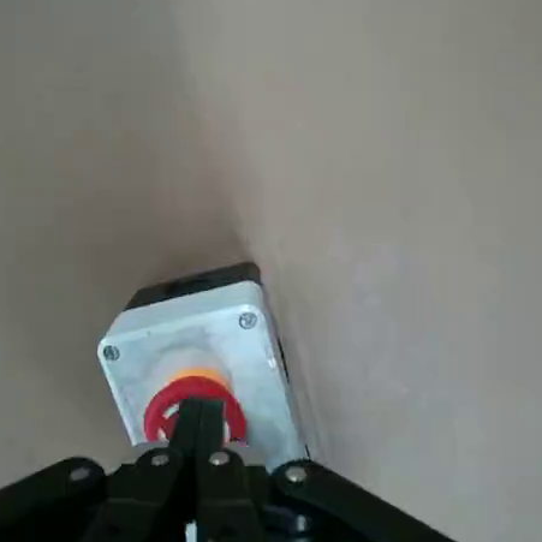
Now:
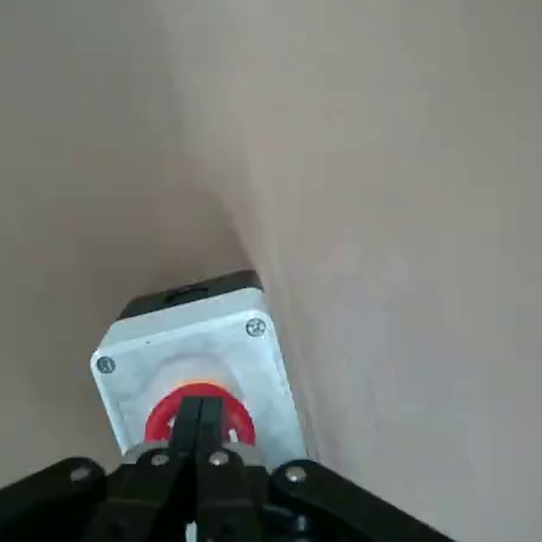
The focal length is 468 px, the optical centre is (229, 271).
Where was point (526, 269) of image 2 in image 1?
[517, 261]
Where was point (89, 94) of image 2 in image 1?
[94, 94]
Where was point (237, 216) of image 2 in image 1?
[236, 210]
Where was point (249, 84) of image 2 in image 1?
[247, 83]
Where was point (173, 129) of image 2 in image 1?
[175, 127]
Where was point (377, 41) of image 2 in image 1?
[373, 39]
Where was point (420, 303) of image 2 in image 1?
[412, 293]
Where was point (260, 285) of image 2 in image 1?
[257, 277]
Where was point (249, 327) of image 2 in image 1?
[242, 320]
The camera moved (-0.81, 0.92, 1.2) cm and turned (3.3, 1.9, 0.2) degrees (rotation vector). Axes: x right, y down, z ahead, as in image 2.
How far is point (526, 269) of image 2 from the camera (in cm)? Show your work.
In image 1: (517, 261)
Lens distortion: small
Without the rotation = (517, 261) rotated by (-3.3, -1.9, -0.2) degrees = (496, 287)
Shift in x = 496 - 526 = -30 px
Pixels from centre = 496 - 229 = 267 px
Depth = (focal length × move right - pixels from centre × move ahead) / shift = (468 × (-0.81) - 267 × 1.2) / (-30) = (-379.08 - 320.4) / (-30) = -699.48 / (-30) = 23.3 cm
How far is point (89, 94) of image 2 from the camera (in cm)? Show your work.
In image 1: (94, 94)
Lens distortion: small
Without the rotation = (94, 94) rotated by (-3.3, -1.9, -0.2) degrees = (79, 123)
Shift in y = 123 - 94 = 29 px
Pixels from centre = 123 - 271 = -148 px
Depth = (focal length × move down - pixels from centre × move ahead) / shift = (468 × 0.92 - (-148) × 1.2) / 29 = (430.56 - (-177.6)) / 29 = 608.16 / 29 = 21.0 cm
